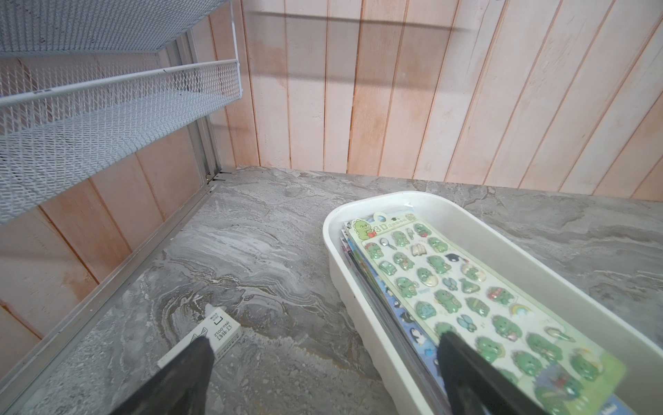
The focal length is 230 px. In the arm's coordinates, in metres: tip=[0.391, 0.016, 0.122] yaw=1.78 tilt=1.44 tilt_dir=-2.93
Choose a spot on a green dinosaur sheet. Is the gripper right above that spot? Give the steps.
Green dinosaur sheet: pixel (452, 293)
Where the gripper would land: below the picture
Error right in the picture ≈ 0.108 m
Error up in the picture ≈ 0.074 m
Picture right, in the arm's axes = (cos(yaw), sin(yaw)) = (cos(1.78), sin(1.78)) = (-0.208, 0.978)
Picture up, in the arm's axes = (-sin(yaw), cos(yaw)) = (-0.978, -0.208)
Move = error right · picture right + error up · picture up = 0.108 · (-0.208, 0.978) + 0.074 · (-0.978, -0.208) = (-0.095, 0.090) m
Goal = tip + move = (0.391, 0.016) + (-0.095, 0.090) = (0.296, 0.106) m
Distance to move = √((-0.095)² + 0.090²) = 0.131 m
Lined up (within 0.02 m)? 0.131 ≥ 0.02, so no
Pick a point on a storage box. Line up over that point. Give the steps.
Storage box: pixel (473, 235)
Where the gripper would land: below the picture
Error right in the picture ≈ 0.155 m
Error up in the picture ≈ 0.136 m
Picture right, in the arm's axes = (cos(yaw), sin(yaw)) = (cos(1.78), sin(1.78)) = (-0.208, 0.978)
Picture up, in the arm's axes = (-sin(yaw), cos(yaw)) = (-0.978, -0.208)
Move = error right · picture right + error up · picture up = 0.155 · (-0.208, 0.978) + 0.136 · (-0.978, -0.208) = (-0.165, 0.123) m
Goal = tip + move = (0.391, 0.016) + (-0.165, 0.123) = (0.226, 0.139) m
Distance to move = √((-0.165)² + 0.123²) = 0.206 m
Lined up already (within 0.02 m)? 0.206 ≥ 0.02, so no
